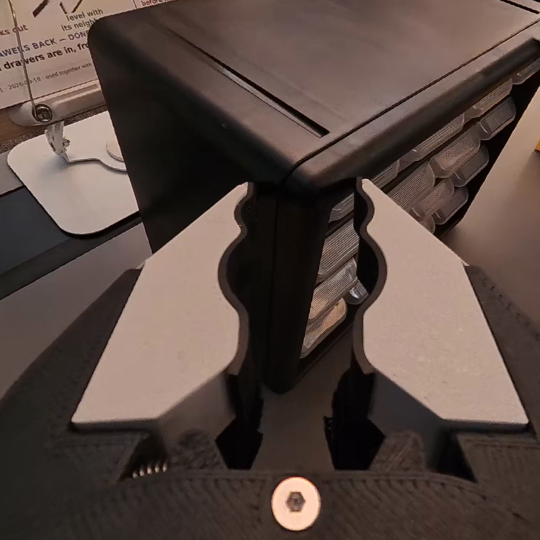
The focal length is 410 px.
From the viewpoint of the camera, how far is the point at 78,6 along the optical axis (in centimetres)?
27.0

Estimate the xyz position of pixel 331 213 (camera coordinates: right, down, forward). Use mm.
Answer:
(28, -26, 172)

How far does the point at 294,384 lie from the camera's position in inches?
11.49

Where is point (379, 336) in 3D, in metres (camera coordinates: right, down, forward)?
(0.021, 0.012, 0.077)

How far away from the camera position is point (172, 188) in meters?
0.231

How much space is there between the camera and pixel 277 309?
21.0cm

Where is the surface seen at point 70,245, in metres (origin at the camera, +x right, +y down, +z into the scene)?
(-0.177, -0.026, 0.386)

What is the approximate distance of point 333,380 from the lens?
31.9cm

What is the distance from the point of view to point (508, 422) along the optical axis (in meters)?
0.063

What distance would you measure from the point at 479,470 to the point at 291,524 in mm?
27

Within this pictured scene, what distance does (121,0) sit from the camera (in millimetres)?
283

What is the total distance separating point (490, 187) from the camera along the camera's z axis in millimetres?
445

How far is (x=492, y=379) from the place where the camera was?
68mm
